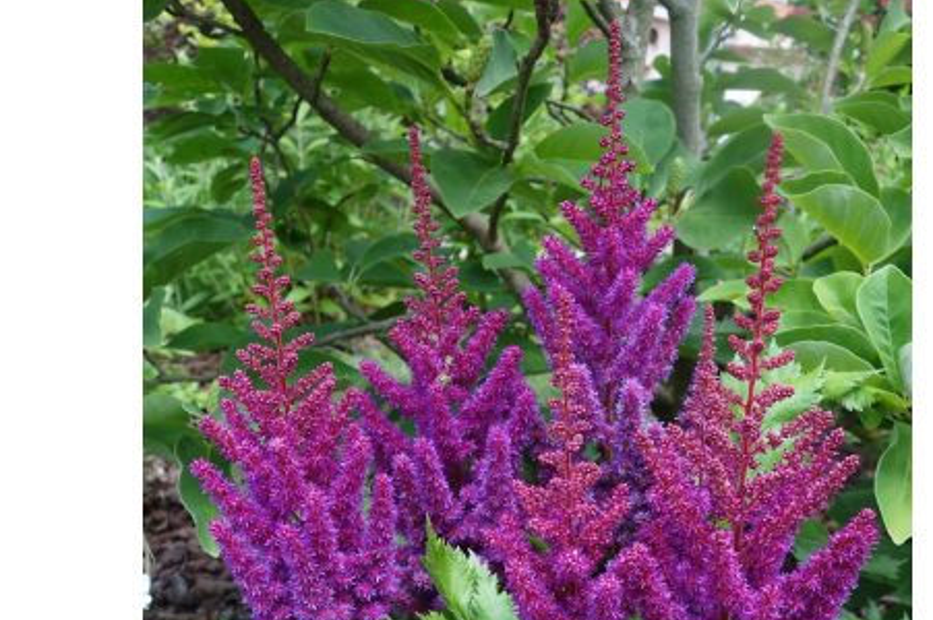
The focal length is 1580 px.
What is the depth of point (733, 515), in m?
0.67
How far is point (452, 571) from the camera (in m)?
0.74
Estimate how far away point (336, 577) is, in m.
0.69
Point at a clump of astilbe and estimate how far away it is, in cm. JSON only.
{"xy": [745, 525], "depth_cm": 69.6}
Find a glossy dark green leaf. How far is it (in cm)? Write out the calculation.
Location: (851, 220)
Edges: (811, 191), (886, 246)
Size in pixels = √((886 − 811)² + (246 − 191)²) = 93 px
Actual size ≈ 5.3 cm
Distance from the camera = focal length × actual size ÷ size in pixels = 1580 × 5.3 ÷ 93 = 90.0 cm
